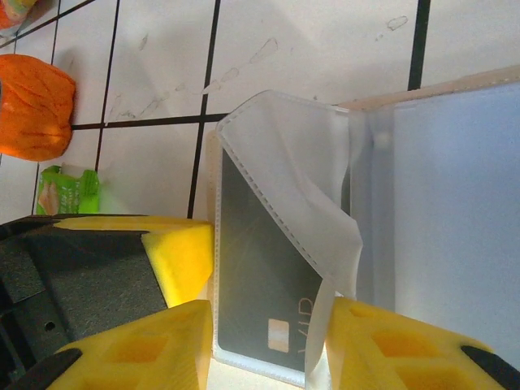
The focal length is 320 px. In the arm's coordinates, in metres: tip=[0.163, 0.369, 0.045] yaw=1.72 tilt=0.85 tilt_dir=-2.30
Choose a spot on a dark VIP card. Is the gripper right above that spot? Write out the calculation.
Dark VIP card: pixel (268, 283)
Where the gripper would land: (309, 303)
Error right in the image ≈ -0.017 m
Error up in the image ≈ 0.007 m
Image right, in the arm's axes = (cos(yaw), sin(yaw)) = (cos(1.72), sin(1.72)) = (-0.149, 0.989)
Image up, in the arm's axes = (-sin(yaw), cos(yaw)) = (-0.989, -0.149)
Move = error right × image right + error up × image up = -0.017 × (-0.149, 0.989) + 0.007 × (-0.989, -0.149) = (-0.004, -0.018) m
New position = tip + move = (0.163, 0.369) + (-0.004, -0.018) = (0.159, 0.351) m
Length of the move = √((-0.004)² + (-0.018)²) = 0.018 m
Lined up (within 0.02 m)? 0.018 < 0.02, so yes
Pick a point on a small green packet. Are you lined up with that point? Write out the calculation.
Small green packet: pixel (63, 194)
Where the gripper would land: (309, 303)
Error right in the image ≈ -0.175 m
Error up in the image ≈ 0.058 m
Image right, in the arm's axes = (cos(yaw), sin(yaw)) = (cos(1.72), sin(1.72)) = (-0.149, 0.989)
Image up, in the arm's axes = (-sin(yaw), cos(yaw)) = (-0.989, -0.149)
Move = error right × image right + error up × image up = -0.175 × (-0.149, 0.989) + 0.058 × (-0.989, -0.149) = (-0.031, -0.182) m
New position = tip + move = (0.163, 0.369) + (-0.031, -0.182) = (0.132, 0.187) m
Length of the move = √((-0.031)² + (-0.182)²) = 0.185 m
Lined up (within 0.02 m)? 0.185 ≥ 0.02, so no
